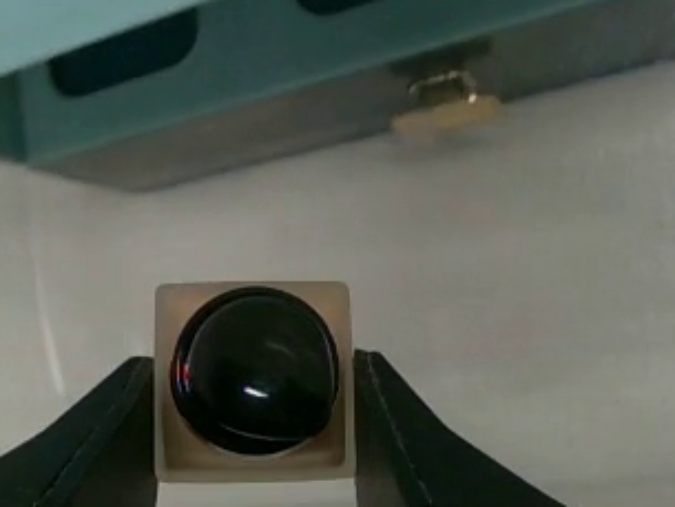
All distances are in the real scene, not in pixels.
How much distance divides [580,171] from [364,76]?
0.325 feet

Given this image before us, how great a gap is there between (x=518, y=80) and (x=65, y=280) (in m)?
0.244

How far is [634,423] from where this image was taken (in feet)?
1.062

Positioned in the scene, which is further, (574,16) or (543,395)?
(543,395)

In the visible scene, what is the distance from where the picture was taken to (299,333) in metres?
0.135

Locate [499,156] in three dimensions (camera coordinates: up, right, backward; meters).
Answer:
(0.038, 0.064, -0.351)

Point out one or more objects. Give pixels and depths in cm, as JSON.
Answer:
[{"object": "small square beige case", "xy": [255, 379], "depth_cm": 13.3}]

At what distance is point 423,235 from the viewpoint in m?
0.362

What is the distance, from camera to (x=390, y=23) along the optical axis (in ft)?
0.920

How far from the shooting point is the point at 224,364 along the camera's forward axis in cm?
13.4

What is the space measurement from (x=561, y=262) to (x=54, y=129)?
0.201 m

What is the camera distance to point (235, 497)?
38.7 centimetres

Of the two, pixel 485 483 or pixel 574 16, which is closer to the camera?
pixel 485 483

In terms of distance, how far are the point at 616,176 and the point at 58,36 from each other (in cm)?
20.7

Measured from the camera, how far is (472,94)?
30.3 cm

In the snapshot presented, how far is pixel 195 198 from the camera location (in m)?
0.408

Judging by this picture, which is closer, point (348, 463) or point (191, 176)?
point (348, 463)

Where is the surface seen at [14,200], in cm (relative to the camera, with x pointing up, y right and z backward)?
(2.8, -17.1, -45.4)
